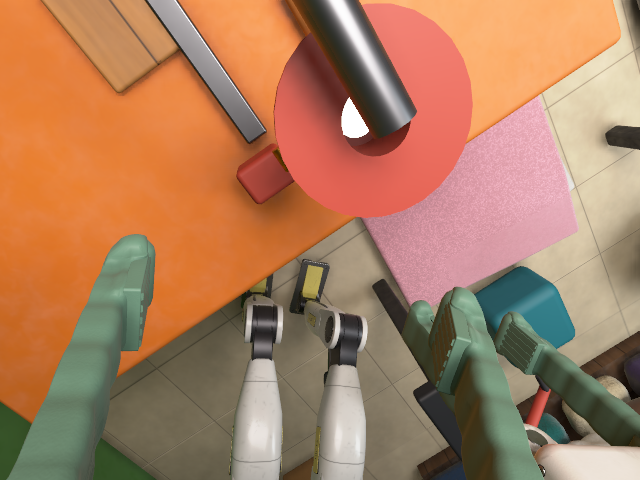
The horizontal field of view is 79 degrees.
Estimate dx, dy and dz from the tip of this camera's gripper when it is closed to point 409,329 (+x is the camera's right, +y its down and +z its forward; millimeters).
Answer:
(71, 39, 95)

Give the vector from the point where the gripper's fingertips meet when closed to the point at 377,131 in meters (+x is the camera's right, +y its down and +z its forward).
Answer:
(0.049, -0.100, 0.097)

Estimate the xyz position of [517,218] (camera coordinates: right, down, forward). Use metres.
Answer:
(0.732, -0.080, 1.436)

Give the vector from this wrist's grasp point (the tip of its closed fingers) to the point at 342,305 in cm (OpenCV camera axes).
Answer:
(9.8, 23.7, 136.7)

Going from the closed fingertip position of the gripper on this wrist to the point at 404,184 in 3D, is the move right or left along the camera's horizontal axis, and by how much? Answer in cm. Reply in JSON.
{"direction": "right", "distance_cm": 8.5}

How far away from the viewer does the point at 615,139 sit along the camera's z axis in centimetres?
141.5

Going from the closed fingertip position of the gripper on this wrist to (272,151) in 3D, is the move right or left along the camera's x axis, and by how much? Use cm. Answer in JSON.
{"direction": "left", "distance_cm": 4.8}

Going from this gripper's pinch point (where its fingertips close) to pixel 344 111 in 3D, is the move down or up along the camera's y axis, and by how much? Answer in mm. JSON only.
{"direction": "up", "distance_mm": 153}

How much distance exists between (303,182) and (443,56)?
0.152m

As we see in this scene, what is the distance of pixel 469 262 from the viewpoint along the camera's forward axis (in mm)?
1507

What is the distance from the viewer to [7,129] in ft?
1.719

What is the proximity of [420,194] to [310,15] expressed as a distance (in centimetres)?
17.8

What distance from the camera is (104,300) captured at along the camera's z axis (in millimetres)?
123

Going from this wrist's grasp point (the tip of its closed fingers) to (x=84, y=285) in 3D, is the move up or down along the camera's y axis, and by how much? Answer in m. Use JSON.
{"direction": "down", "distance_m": 0.048}

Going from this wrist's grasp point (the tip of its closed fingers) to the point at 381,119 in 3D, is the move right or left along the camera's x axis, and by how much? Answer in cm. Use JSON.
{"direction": "right", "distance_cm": 5.1}

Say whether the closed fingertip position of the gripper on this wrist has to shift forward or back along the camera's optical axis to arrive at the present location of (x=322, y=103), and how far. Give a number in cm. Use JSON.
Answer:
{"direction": "forward", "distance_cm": 13.7}

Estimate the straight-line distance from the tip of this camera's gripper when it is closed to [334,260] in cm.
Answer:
129.5

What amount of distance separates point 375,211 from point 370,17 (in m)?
0.155

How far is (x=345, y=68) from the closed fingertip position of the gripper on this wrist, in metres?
0.158

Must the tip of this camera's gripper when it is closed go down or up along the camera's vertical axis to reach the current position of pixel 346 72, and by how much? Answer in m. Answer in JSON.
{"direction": "up", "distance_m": 0.133}
